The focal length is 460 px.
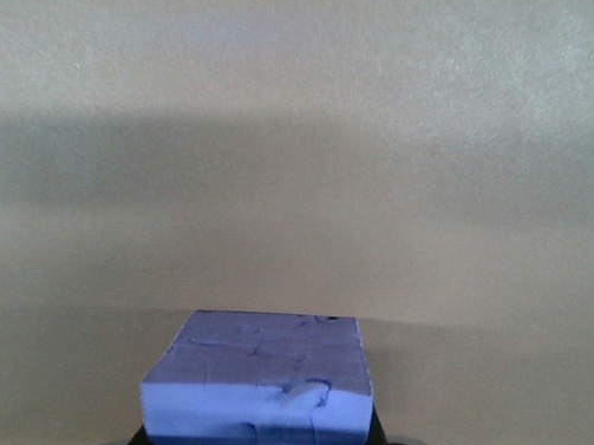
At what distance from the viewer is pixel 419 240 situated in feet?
0.535

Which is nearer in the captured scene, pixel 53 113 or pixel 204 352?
pixel 204 352

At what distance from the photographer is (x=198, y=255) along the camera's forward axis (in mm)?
168

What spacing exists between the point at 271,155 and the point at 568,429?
15.9 centimetres

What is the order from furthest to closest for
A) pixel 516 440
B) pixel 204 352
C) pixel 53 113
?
pixel 516 440, pixel 53 113, pixel 204 352

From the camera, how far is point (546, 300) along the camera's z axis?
16.6 centimetres

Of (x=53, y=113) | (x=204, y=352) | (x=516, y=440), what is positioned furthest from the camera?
(x=516, y=440)

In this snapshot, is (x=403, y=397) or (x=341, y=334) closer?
(x=341, y=334)

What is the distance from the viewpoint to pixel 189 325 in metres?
0.157

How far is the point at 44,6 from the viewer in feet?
0.494

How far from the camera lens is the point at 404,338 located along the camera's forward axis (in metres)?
0.172

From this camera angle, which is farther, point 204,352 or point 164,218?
point 164,218

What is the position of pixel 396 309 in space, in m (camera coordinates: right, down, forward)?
(0.037, 0.033, 0.169)

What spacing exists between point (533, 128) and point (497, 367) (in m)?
0.090

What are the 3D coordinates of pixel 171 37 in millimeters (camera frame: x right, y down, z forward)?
(-41, -61, 151)

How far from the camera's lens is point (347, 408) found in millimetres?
116

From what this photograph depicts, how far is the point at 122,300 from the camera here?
173 mm

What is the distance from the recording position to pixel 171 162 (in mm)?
160

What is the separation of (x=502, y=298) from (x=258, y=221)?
94 mm

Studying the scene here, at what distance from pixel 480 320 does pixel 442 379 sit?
28 mm

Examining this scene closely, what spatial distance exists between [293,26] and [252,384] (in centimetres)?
11.0

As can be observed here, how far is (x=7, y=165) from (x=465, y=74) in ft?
0.530

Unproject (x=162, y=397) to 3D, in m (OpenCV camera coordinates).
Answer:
(-0.035, 0.046, 0.117)
